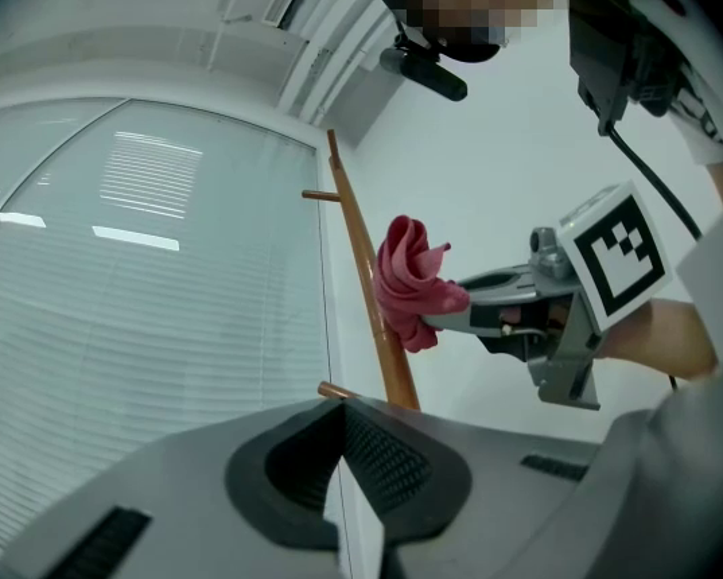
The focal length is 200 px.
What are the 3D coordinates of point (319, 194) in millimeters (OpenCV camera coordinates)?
(-80, -191, 382)

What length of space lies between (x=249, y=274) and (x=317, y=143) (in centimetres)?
95.8

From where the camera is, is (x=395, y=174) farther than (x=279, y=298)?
Yes

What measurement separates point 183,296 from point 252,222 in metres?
0.287

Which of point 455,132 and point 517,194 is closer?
point 517,194

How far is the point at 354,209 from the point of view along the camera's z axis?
0.343 m

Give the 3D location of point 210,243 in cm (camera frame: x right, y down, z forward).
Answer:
(-37.3, -12.2, 42.4)

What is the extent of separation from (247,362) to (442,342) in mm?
512

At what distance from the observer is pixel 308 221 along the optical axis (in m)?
0.659

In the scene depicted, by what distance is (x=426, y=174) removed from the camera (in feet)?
2.452

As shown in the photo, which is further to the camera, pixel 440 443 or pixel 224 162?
pixel 224 162

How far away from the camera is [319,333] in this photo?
0.489 metres

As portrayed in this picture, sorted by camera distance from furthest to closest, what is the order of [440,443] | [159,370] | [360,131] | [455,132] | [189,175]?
1. [360,131]
2. [455,132]
3. [189,175]
4. [159,370]
5. [440,443]

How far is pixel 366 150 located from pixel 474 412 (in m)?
1.383

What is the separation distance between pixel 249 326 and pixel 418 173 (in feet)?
2.735

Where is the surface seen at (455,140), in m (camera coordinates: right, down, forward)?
(0.370, -0.570, 0.661)

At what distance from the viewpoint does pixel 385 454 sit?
0.211ft

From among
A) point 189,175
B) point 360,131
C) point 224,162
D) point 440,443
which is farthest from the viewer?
point 360,131

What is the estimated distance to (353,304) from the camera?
0.577 m

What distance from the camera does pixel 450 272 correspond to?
0.598 m

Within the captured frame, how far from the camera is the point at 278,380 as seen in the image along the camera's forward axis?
38.4 cm

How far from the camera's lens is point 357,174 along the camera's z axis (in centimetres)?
106.2

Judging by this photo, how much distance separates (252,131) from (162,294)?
859 mm
